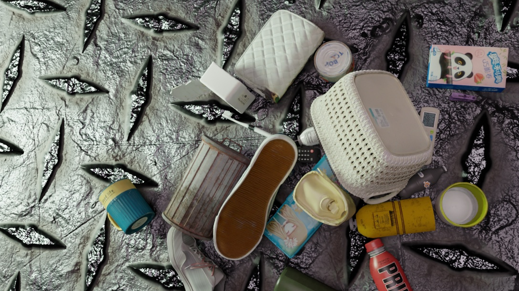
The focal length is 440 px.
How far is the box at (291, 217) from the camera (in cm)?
94.3
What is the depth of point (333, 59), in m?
0.95
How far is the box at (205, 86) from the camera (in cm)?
99.6
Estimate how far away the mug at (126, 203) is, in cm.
101.9
